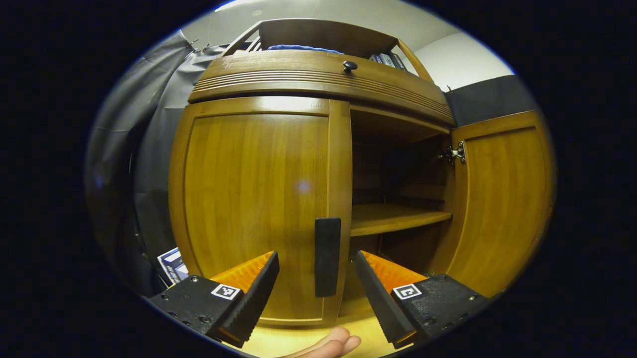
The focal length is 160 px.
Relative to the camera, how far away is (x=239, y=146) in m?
0.180

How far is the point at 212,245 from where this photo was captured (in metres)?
0.170

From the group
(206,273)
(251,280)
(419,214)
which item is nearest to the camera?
(251,280)

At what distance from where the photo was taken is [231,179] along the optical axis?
0.584 ft

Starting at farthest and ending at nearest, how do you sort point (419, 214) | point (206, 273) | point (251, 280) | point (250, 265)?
1. point (419, 214)
2. point (206, 273)
3. point (250, 265)
4. point (251, 280)

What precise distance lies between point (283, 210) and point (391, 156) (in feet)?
1.581

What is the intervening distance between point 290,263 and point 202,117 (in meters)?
0.268

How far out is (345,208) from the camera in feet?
0.663

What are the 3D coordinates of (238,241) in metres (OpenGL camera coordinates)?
(-0.104, -0.089, -0.178)

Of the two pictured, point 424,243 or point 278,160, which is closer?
point 278,160

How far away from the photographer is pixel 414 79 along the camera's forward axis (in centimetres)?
23.5

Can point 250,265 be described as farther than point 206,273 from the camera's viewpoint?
No

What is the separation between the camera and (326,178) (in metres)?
0.199

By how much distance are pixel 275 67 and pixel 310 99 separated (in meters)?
0.098

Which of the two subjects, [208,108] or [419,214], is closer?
[208,108]

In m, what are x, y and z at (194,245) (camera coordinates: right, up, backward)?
(-0.182, -0.106, -0.164)

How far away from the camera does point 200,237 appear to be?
16.7 centimetres

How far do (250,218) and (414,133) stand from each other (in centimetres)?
37.8

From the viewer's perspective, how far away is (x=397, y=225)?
244 mm

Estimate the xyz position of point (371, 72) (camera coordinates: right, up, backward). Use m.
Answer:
(0.101, 0.231, -0.215)

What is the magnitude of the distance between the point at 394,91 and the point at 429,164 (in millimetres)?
241

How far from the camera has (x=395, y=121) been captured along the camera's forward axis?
0.818 ft

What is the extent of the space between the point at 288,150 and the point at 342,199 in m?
0.098
